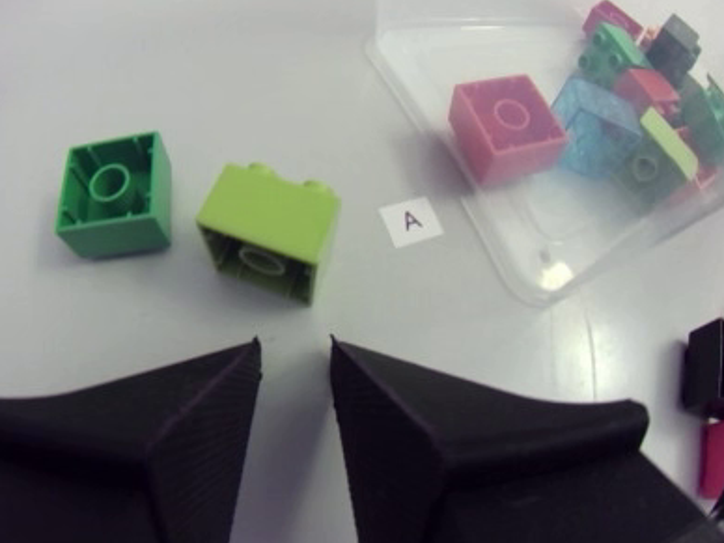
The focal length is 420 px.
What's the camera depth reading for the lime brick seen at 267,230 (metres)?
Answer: About 0.097m from the camera.
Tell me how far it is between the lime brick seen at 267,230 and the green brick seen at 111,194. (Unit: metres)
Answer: It's about 0.059m.
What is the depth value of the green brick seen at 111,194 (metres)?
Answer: 0.113m from the camera.
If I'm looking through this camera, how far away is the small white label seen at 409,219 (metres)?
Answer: Estimated at 0.139m.
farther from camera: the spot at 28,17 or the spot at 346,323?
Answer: It would be the spot at 28,17.
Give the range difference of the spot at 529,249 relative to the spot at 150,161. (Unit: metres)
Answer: By about 0.023m.
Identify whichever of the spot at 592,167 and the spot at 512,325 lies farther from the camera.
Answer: I think the spot at 592,167.
